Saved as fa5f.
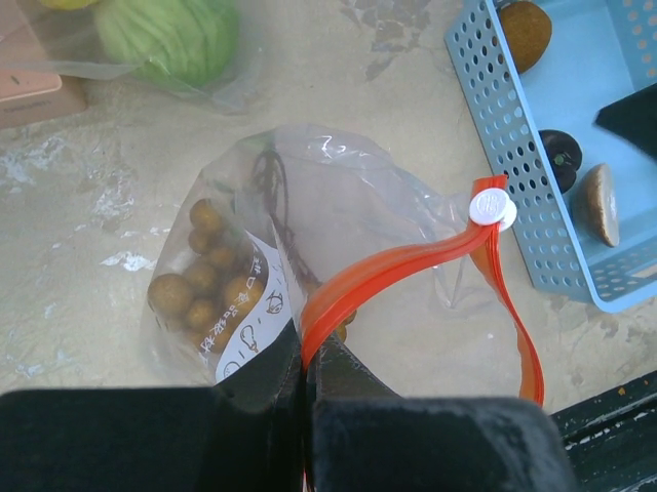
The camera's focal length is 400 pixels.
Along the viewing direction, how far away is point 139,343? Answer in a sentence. That's 0.326 m.
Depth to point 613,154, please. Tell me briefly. Close to 0.411 m.
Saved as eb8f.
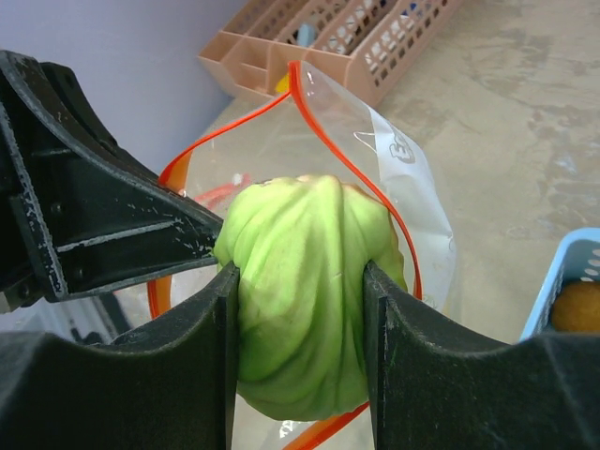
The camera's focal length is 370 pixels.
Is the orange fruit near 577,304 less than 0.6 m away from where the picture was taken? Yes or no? Yes
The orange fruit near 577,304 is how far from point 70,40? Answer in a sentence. I'd say 0.680 m.
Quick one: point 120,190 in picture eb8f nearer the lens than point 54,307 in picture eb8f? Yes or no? Yes
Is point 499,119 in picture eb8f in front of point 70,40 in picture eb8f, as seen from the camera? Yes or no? Yes
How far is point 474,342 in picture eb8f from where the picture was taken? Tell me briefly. Looks like 0.069 m.
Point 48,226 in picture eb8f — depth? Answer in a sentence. It's 0.147 m away.
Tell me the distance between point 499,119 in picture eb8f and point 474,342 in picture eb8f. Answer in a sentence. They're about 0.428 m apart.
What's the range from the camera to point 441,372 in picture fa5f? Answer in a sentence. That's 0.375 m.
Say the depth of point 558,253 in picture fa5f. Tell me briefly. Around 0.328 m.
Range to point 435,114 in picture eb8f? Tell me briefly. Roughly 0.464 m.
